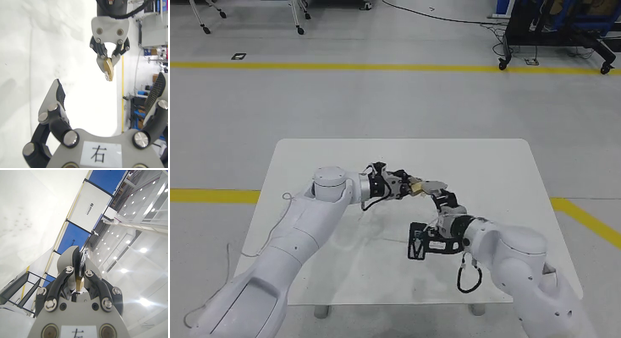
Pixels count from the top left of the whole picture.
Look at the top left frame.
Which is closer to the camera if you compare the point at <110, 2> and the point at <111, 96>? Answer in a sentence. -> Of the point at <110, 2> and the point at <111, 96>, the one in front from the camera's view is the point at <110, 2>.
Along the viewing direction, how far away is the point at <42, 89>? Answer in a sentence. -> From where the picture was taken, the point at <42, 89> is about 300 millimetres away.
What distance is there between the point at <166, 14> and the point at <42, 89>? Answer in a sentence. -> Taking depth into account, the point at <166, 14> and the point at <42, 89> are 3568 millimetres apart.
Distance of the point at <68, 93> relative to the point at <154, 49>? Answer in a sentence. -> The point at <154, 49> and the point at <68, 93> sit about 4050 millimetres from each other.
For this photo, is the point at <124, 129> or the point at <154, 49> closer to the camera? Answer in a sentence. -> When the point at <124, 129> and the point at <154, 49> are compared by distance to the camera, the closer is the point at <124, 129>.
